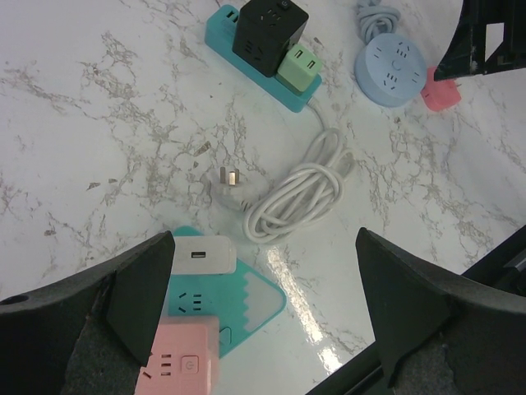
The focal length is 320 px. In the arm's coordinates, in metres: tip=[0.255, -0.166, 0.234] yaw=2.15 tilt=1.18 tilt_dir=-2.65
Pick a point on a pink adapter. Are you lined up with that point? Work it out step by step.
Pink adapter: at (183, 362)
Spot straight below the gripper: (232, 263)
Gap right in the image ≈ -0.035 m
Gap up in the image ≈ -0.074 m
Image right, in the arm's axes = (cos(yaw), sin(yaw)) = (cos(2.15), sin(2.15)) = (-0.547, 0.837)
Image up, in the arm's axes = (-sin(yaw), cos(yaw)) = (-0.837, -0.547)
Move = gap right × image right + gap up × image up = -0.035 × (-0.547, 0.837) + (-0.074) × (-0.837, -0.547) = (0.081, 0.011) m
Target = tip + move = (0.255, -0.166) + (0.081, 0.011) = (0.336, -0.155) m
Length of the move = √(0.081² + 0.011²) = 0.082 m
Lined up (within 0.02 m)? 0.082 ≥ 0.02, so no
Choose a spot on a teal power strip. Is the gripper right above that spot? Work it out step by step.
Teal power strip: at (219, 33)
Spot straight below the gripper: (232, 263)
Gap right in the image ≈ -0.019 m
Gap up in the image ≈ 0.282 m
Image right, in the arm's axes = (cos(yaw), sin(yaw)) = (cos(2.15), sin(2.15)) = (-0.547, 0.837)
Image up, in the arm's axes = (-sin(yaw), cos(yaw)) = (-0.837, -0.547)
Move = gap right × image right + gap up × image up = -0.019 × (-0.547, 0.837) + 0.282 × (-0.837, -0.547) = (-0.226, -0.170) m
Target = tip + move = (0.255, -0.166) + (-0.226, -0.170) = (0.029, -0.336) m
Length of the move = √((-0.226)² + (-0.170)²) = 0.283 m
Lined up (within 0.02 m)? 0.283 ≥ 0.02, so no
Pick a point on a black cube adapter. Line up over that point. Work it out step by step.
Black cube adapter: at (271, 25)
Spot straight below the gripper: (232, 263)
Gap right in the image ≈ 0.033 m
Gap up in the image ≈ 0.250 m
Image right, in the arm's axes = (cos(yaw), sin(yaw)) = (cos(2.15), sin(2.15)) = (-0.547, 0.837)
Image up, in the arm's axes = (-sin(yaw), cos(yaw)) = (-0.837, -0.547)
Move = gap right × image right + gap up × image up = 0.033 × (-0.547, 0.837) + 0.250 × (-0.837, -0.547) = (-0.227, -0.109) m
Target = tip + move = (0.255, -0.166) + (-0.227, -0.109) = (0.028, -0.275) m
Length of the move = √((-0.227)² + (-0.109)²) = 0.252 m
Already lined up (within 0.02 m)? 0.252 ≥ 0.02, so no
